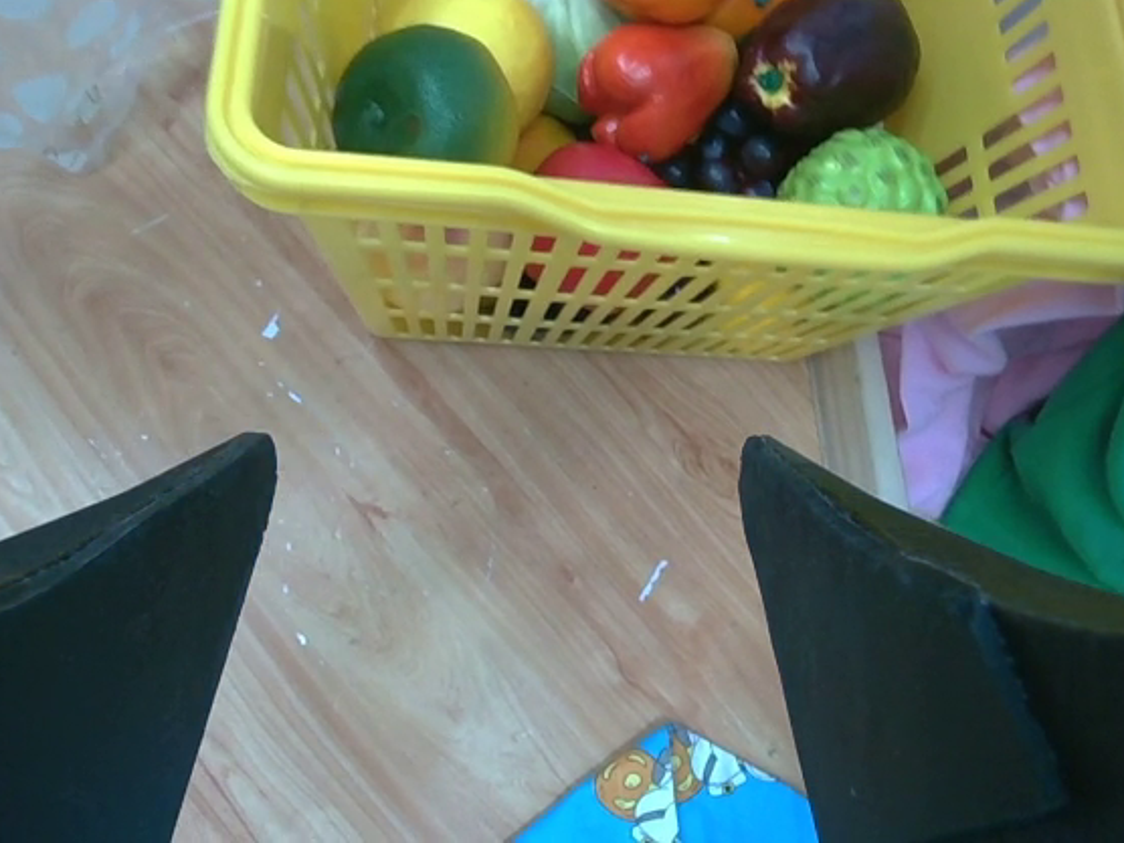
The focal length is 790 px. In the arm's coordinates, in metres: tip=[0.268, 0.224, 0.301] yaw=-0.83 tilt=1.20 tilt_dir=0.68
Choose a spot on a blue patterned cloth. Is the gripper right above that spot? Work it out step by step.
Blue patterned cloth: pixel (672, 787)
Where the gripper would land: (430, 561)
Gap right in the image ~ 0.124 m
Gap up in the image ~ -0.108 m
Image right, in the arm's axes = (cos(yaw), sin(yaw)) = (cos(-0.83), sin(-0.83)) = (0.675, -0.738)
Image up, in the arm's axes = (-sin(yaw), cos(yaw)) = (0.738, 0.675)
Move = gap right * image right + gap up * image up = 0.124 * (0.675, -0.738) + (-0.108) * (0.738, 0.675) = (0.004, -0.164) m
Target = tip + move = (0.268, 0.224) + (0.004, -0.164) = (0.272, 0.060) m
Distance to move = sqrt(0.004**2 + (-0.164)**2) = 0.164 m
Lined up (within 0.02 m)? 0.164 >= 0.02, so no
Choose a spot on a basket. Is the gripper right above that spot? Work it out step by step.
Basket: pixel (1044, 110)
Where the gripper would land: (430, 561)
Gap right in the image ~ 0.226 m
Gap up in the image ~ 0.164 m
Image right, in the arm's axes = (cos(yaw), sin(yaw)) = (cos(-0.83), sin(-0.83)) = (0.675, -0.738)
Image up, in the arm's axes = (-sin(yaw), cos(yaw)) = (0.738, 0.675)
Move = gap right * image right + gap up * image up = 0.226 * (0.675, -0.738) + 0.164 * (0.738, 0.675) = (0.274, -0.056) m
Target = tip + move = (0.268, 0.224) + (0.274, -0.056) = (0.542, 0.168) m
Distance to move = sqrt(0.274**2 + (-0.056)**2) = 0.280 m
Lined up (within 0.02 m)? 0.280 >= 0.02, so no
